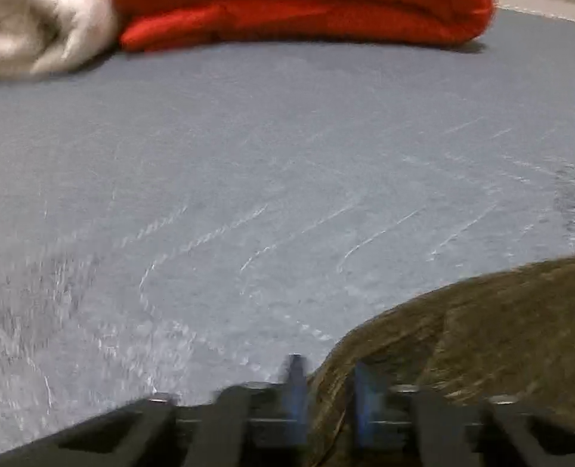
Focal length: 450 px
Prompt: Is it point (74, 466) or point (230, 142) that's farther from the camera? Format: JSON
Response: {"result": "point (230, 142)"}

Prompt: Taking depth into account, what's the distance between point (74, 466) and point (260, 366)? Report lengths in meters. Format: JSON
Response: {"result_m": 0.140}

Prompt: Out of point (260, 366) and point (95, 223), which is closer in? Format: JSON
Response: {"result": "point (260, 366)"}

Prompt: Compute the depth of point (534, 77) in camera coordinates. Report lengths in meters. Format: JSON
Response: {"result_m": 0.569}

